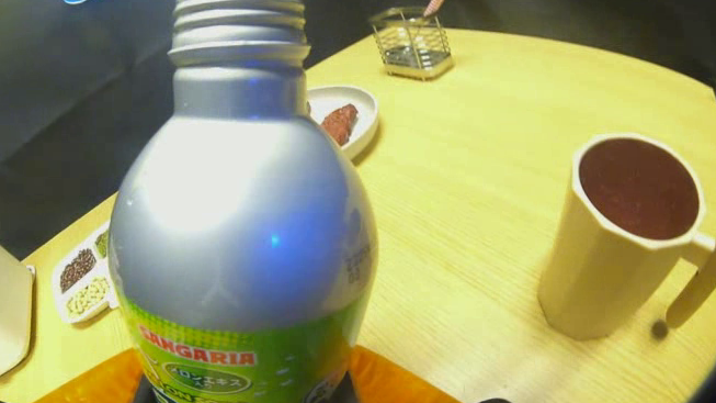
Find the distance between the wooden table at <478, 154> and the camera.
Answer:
0.312 m.
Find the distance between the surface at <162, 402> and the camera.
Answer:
0.084 m.
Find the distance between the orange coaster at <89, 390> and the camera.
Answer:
0.075 m.
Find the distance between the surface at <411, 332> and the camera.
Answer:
0.198 m.
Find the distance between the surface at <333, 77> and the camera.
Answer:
0.576 m.
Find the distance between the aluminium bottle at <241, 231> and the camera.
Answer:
0.062 m.
